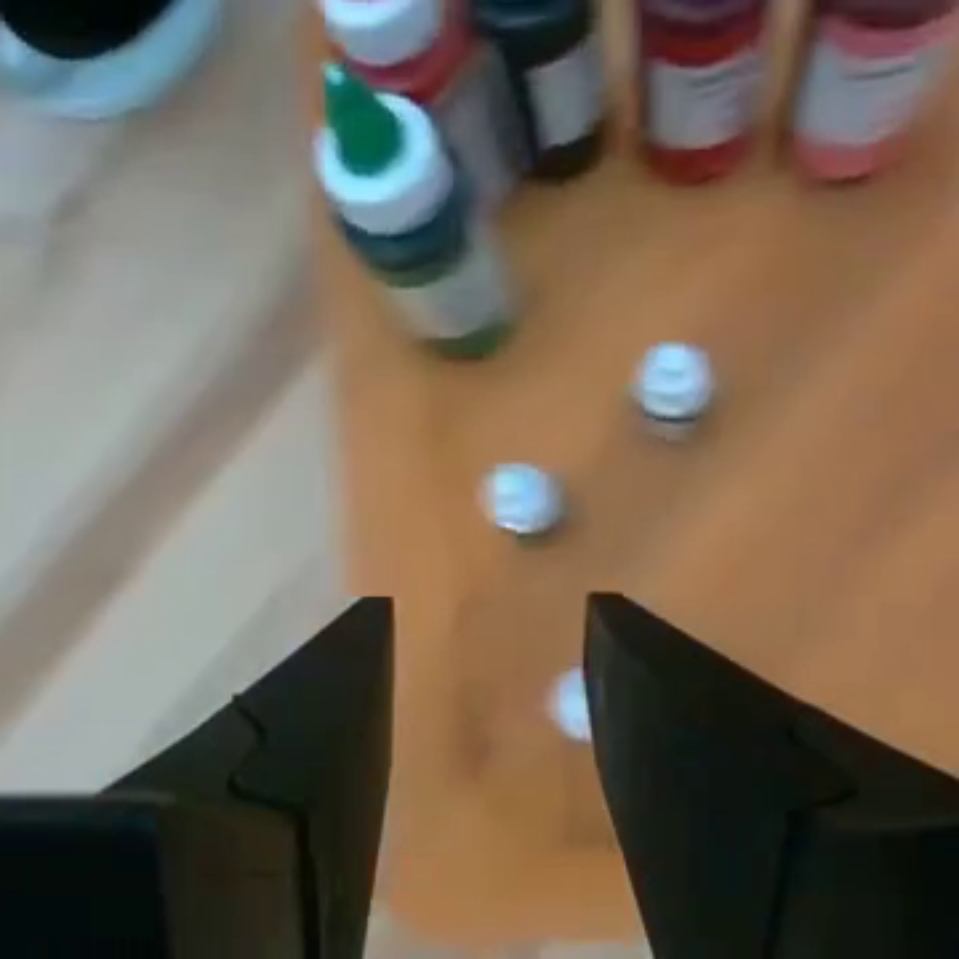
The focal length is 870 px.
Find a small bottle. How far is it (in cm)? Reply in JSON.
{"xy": [704, 62], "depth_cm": 21.9}
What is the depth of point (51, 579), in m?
0.311
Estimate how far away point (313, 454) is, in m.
0.293
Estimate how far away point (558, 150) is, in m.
0.263
